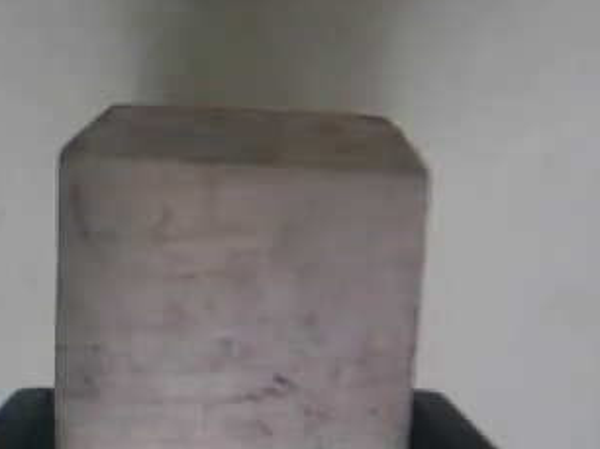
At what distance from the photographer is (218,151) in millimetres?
100

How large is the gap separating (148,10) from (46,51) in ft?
0.059

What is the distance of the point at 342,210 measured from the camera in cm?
9.4

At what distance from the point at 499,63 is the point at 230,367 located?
0.294ft

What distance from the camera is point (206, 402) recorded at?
9.7 centimetres

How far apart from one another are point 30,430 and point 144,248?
0.077 ft

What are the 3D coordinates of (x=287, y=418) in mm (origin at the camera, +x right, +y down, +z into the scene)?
(-1, 19, 98)

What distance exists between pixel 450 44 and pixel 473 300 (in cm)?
4.4

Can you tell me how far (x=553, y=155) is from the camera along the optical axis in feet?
0.553

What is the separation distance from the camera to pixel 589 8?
166mm

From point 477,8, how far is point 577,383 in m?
0.068

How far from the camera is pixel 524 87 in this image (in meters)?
0.166

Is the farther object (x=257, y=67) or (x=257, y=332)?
(x=257, y=67)

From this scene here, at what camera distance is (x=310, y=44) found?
0.527ft

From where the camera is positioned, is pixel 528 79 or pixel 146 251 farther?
pixel 528 79

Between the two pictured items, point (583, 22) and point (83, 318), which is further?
point (583, 22)

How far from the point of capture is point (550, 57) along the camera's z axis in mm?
166

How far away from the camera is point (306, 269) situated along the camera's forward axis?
0.095 metres

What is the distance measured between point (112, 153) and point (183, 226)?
0.033 ft

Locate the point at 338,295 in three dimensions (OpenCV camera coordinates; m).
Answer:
(0.004, 0.007, 0.096)

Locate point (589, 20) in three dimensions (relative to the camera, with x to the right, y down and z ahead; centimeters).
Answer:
(4.8, -3.4, 16.6)
